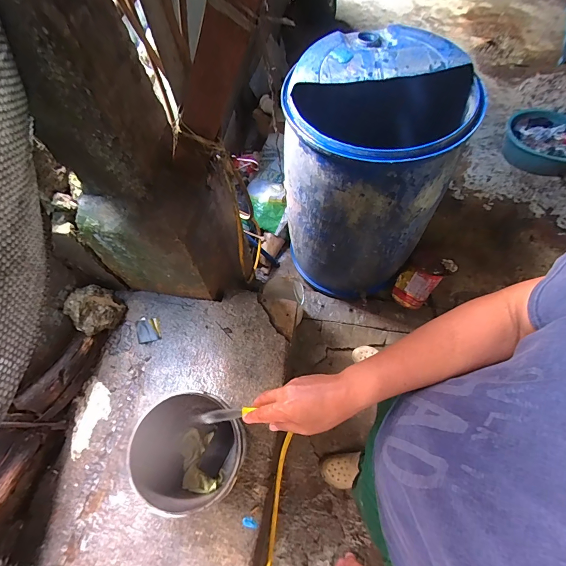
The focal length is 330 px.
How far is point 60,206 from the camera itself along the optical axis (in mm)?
830

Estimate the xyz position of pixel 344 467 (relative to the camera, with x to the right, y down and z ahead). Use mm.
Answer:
(236, 704, 1263)

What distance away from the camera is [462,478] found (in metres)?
0.297

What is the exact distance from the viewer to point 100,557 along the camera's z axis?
806mm

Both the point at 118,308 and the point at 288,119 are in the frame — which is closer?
the point at 288,119

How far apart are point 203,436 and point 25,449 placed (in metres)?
0.411

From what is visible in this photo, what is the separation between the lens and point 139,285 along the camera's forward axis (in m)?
1.052

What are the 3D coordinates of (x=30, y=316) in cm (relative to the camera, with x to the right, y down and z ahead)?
(-42.7, 5.6, 55.9)

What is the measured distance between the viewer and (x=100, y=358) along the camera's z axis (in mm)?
1004

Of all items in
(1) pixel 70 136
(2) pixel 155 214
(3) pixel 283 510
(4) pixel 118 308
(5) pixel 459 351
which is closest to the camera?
(5) pixel 459 351

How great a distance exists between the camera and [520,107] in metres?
2.116

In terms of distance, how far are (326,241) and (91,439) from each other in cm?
93.9

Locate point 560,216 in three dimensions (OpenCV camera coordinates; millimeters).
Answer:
(1498, -362, 1788)

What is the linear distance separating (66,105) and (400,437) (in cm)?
74.0

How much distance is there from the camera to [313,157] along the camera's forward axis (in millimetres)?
930

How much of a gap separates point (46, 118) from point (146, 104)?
19.6 cm

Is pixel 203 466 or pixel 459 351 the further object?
pixel 203 466

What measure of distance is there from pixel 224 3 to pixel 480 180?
1887mm

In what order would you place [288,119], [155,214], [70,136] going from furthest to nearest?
[288,119] → [155,214] → [70,136]

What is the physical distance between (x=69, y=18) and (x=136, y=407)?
877 mm

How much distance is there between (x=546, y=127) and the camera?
1846 millimetres

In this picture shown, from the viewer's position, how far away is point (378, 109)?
1176 millimetres

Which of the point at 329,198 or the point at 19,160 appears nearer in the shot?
the point at 19,160
